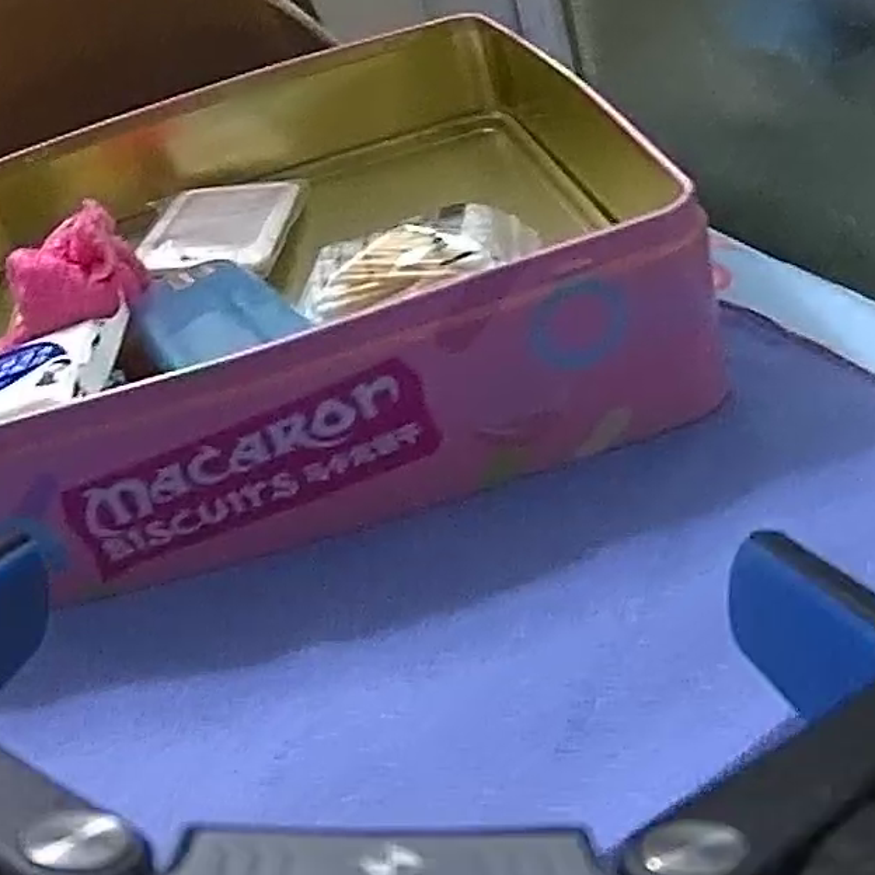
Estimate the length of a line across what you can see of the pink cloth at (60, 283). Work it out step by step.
Physical size ~ 5.4 cm
Edges: (11, 316), (125, 241)
Size in pixels = sqrt((125 - 11)**2 + (316 - 241)**2) = 136 px
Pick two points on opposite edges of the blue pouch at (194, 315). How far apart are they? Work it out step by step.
Physical size ~ 5.0 cm
Edges: (138, 335), (274, 289)
Size in pixels = sqrt((274 - 138)**2 + (335 - 289)**2) = 144 px
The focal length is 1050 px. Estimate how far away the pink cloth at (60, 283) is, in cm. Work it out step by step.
Depth = focal length * physical size / size in pixels = 1050 * 5.4 / 136 = 41.7 cm
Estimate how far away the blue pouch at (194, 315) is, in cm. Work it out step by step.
Depth = focal length * physical size / size in pixels = 1050 * 5.0 / 144 = 36.5 cm
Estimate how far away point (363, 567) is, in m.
0.266
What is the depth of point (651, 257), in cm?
27.1
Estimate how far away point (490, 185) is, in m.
0.485
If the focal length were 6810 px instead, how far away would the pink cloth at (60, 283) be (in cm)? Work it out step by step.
Depth = focal length * physical size / size in pixels = 6810 * 5.4 / 136 = 270.4 cm
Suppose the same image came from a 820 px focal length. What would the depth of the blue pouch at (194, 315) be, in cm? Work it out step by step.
Depth = focal length * physical size / size in pixels = 820 * 5.0 / 144 = 28.5 cm
